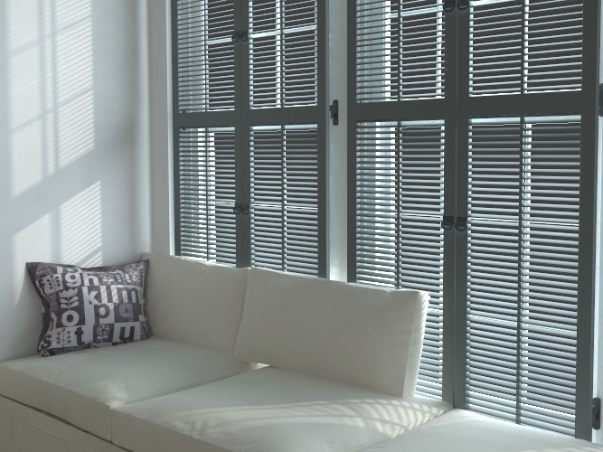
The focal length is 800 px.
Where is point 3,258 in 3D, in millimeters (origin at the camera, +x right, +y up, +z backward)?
(-1151, -127, -3058)

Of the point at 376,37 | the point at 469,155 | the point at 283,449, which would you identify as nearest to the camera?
the point at 283,449

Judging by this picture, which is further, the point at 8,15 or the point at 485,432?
the point at 8,15

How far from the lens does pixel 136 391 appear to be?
265 centimetres

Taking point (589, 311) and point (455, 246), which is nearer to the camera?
point (589, 311)

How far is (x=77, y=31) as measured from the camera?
10.6 ft

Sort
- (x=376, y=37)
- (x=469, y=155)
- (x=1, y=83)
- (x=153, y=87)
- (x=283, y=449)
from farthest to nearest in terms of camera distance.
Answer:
1. (x=153, y=87)
2. (x=1, y=83)
3. (x=376, y=37)
4. (x=469, y=155)
5. (x=283, y=449)

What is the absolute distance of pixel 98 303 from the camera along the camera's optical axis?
3158mm

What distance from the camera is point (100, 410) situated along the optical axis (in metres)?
2.57

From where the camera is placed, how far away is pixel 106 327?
3.16 m

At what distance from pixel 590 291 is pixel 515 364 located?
336mm

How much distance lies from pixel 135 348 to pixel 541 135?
1.73 m

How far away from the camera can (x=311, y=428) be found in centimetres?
225

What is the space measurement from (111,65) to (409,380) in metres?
1.83

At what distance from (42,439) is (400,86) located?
176cm

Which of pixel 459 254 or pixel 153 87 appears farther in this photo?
pixel 153 87

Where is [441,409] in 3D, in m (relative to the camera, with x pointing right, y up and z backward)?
(0.44, -0.57, -2.53)

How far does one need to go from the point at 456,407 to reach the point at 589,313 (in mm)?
547

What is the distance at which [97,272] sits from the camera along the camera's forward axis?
10.7 feet

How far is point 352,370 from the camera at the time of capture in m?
2.64

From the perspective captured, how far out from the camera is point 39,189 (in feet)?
10.3

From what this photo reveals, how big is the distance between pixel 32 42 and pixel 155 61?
58 centimetres

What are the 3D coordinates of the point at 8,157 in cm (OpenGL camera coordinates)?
(-113, 26, -304)
